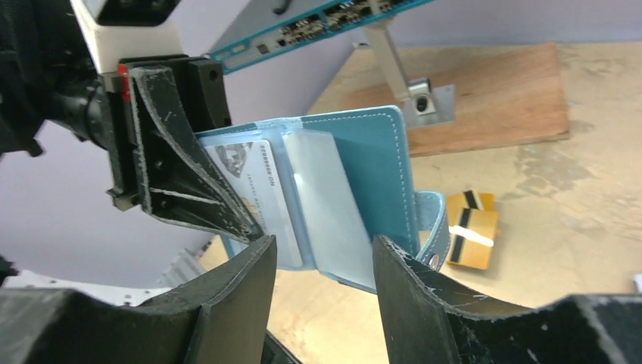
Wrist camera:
Of the point at column 570, row 25 and the point at column 131, row 268, the one farther from the camera is the point at column 131, row 268.
The camera is separated from the point at column 248, row 94 by 31.1 inches.
From the viewpoint of this photo, the point at column 607, row 248 is 15.5 inches away.
Relative to the camera, the point at column 327, row 283 sits at a depth of 22.0 inches.
Looking at the point at column 338, row 192 and the point at column 275, row 251, what sits nearer the lens is the point at column 275, row 251.
Measured point to point, the point at column 570, row 25 and the point at column 327, row 283 are 24.5 inches apart.
The Euclidean distance from the point at column 338, row 192 to the point at column 607, row 248 measures 16.1 inches.
